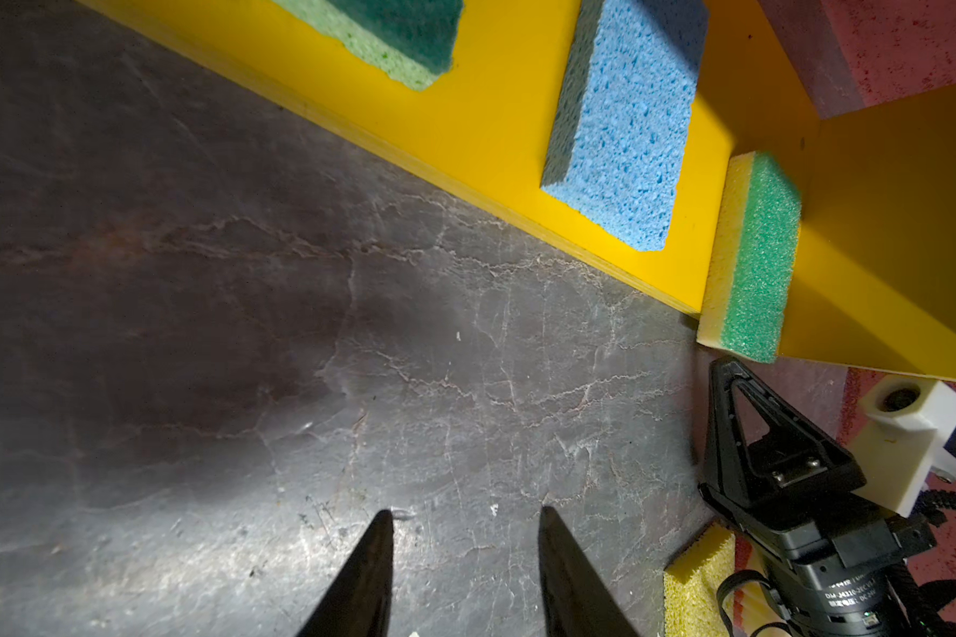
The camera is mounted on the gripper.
For alignment with the blue sponge near (637,50), what lateral step should the arm take?
To line the gripper up with the blue sponge near (637,50), it needs to move 0.076 meters to the right.
how far should the hand go to the side and up or down to be in front of the grainy green scrub sponge near (758,219)
Relative to where the gripper currently aims, the grainy green scrub sponge near (758,219) lies 0.187 meters to the right and 0.039 meters up.
Forward gap along the gripper's axis between gripper tips and the blue sponge near (637,50)?
Ignoring sideways offset, the blue sponge near (637,50) is ahead of the fingertips along the approach axis by 0.128 meters.
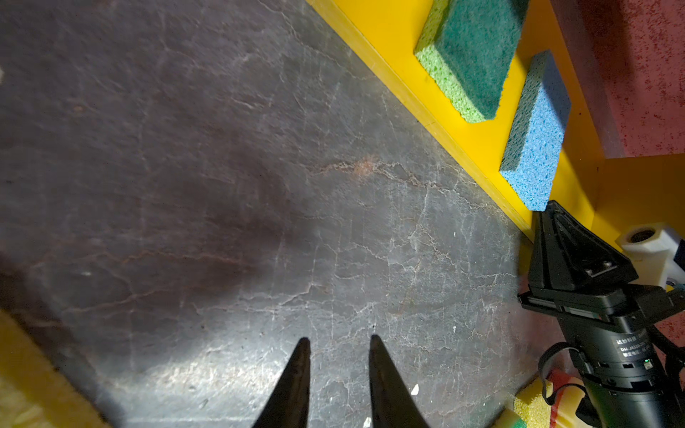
For alignment with the blue sponge near (541,119), what lateral step should the arm take?
To line the gripper up with the blue sponge near (541,119), it needs to move 0.187 meters to the right.
how far should the hand go to the side and up or down to be in front of the grainy green scrub sponge near (469,37)
Relative to where the gripper currently aims, the grainy green scrub sponge near (469,37) lies 0.081 meters to the right and 0.111 meters up.
Forward gap along the gripper's axis between gripper tips and the blue sponge near (541,119)?
Ignoring sideways offset, the blue sponge near (541,119) is ahead of the fingertips along the approach axis by 0.169 meters.
